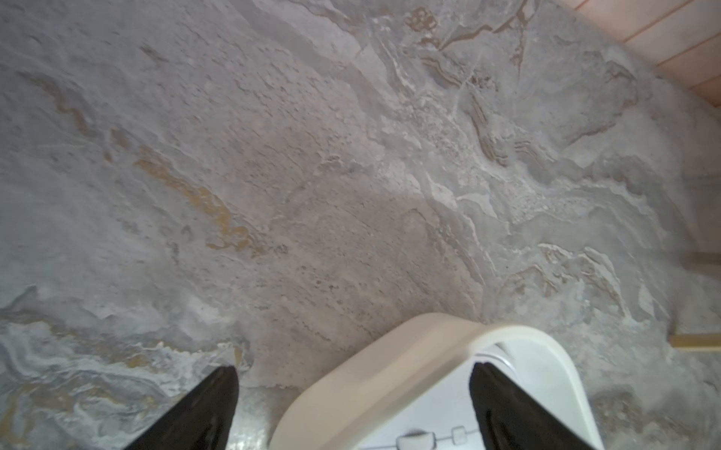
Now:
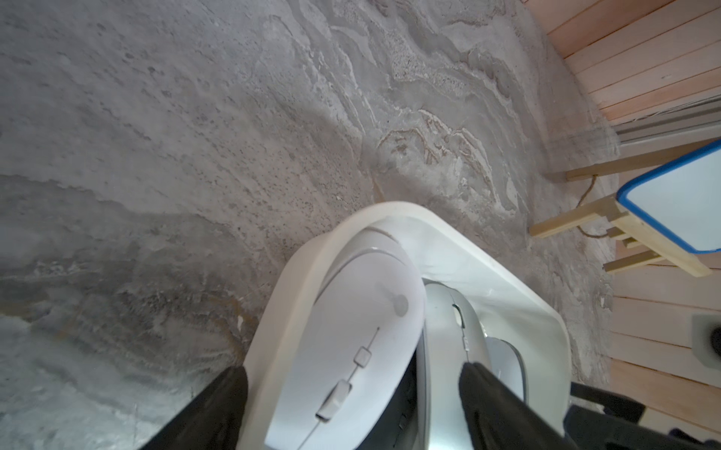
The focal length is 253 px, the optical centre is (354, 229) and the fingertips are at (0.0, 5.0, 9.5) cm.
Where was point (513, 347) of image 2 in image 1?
out of view
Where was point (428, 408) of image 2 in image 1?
out of view
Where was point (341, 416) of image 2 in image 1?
out of view
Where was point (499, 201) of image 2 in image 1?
[629, 314]
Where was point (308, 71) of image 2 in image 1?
[438, 246]
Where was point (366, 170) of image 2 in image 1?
[486, 320]
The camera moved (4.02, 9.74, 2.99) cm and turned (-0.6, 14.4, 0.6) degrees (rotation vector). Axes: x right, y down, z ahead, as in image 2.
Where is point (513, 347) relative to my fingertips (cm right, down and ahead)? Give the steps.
In image 1: out of view, so can't triangulate
Depth by eye ≈ 20.8 cm
Right of the camera ≈ 13.1 cm
Down from the camera ≈ 9.1 cm
Offset = (right, down, depth) - fingertips = (13.1, 9.1, 20.8) - (0.0, 5.0, 9.5) = (13.1, 4.1, 11.3) cm
If I closed now, would that point be between the fingertips? no
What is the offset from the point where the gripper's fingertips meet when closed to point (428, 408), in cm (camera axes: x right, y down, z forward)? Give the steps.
In image 1: out of view, so can't triangulate
Depth by eye ≈ 13.7 cm
Right of the camera ≈ 4.0 cm
Down from the camera ≈ 9.1 cm
Offset = (right, down, depth) - fingertips = (4.0, 9.1, 13.7) - (0.0, 5.0, 9.5) = (4.0, 4.1, 4.2) cm
If I closed now, would that point be between the fingertips? no
